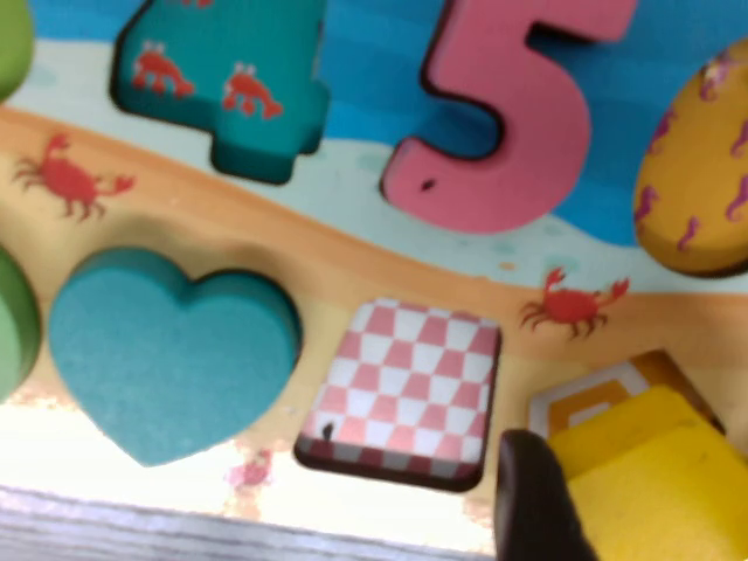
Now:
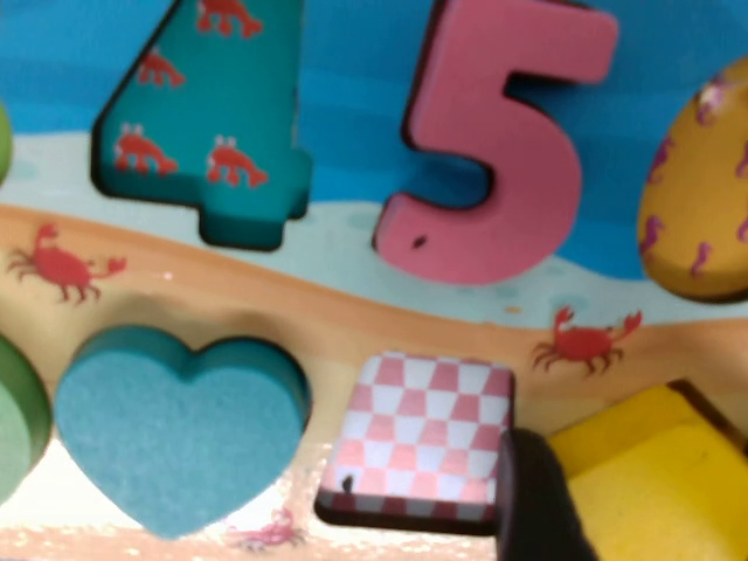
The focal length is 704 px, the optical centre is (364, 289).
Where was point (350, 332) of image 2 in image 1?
[348, 274]
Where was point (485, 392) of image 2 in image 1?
[471, 349]
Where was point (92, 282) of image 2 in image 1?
[98, 199]
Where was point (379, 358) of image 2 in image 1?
[372, 305]
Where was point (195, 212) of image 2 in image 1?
[209, 137]
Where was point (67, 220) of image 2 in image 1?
[80, 132]
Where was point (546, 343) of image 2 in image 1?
[535, 302]
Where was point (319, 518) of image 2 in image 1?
[299, 462]
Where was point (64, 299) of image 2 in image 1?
[68, 214]
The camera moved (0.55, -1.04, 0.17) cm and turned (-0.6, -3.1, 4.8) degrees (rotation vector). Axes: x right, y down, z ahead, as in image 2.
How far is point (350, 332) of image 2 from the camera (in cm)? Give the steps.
Match in image 1: (348, 274)
Lens distortion: small
Without the rotation = (348, 274) rotated by (0.6, 3.1, -4.8) degrees = (385, 266)
Shift in y = 266 − 332 = -66 px
Pixels from centre = 266 − 289 = -23 px
Depth = (focal length × move down − pixels from centre × move ahead) / shift = (704 × (-1.04) − (-23) × 0.17) / (-66) = (-732.16 − (-3.91)) / (-66) = -728.25 / (-66) = 11.0 cm
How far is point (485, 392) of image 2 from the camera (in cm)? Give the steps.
Match in image 1: (471, 349)
Lens distortion: small
Without the rotation = (471, 349) rotated by (0.6, 3.1, -4.8) degrees = (515, 331)
Shift in y = 331 − 392 = -61 px
Pixels from centre = 331 − 289 = 42 px
Depth = (focal length × move down − pixels from centre × move ahead) / shift = (704 × (-1.04) − 42 × 0.17) / (-61) = (-732.16 − 7.14) / (-61) = -739.3 / (-61) = 12.1 cm
